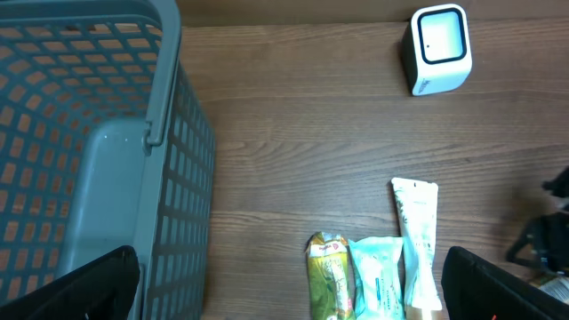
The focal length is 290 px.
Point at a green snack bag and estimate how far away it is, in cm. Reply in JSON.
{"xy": [326, 250], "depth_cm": 42.0}
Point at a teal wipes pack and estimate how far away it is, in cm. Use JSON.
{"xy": [376, 252], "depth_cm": 42.8}
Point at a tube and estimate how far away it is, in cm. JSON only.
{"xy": [415, 192], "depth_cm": 45.3}
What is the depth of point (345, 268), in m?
0.41
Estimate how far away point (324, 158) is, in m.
0.50
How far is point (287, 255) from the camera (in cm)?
46.2
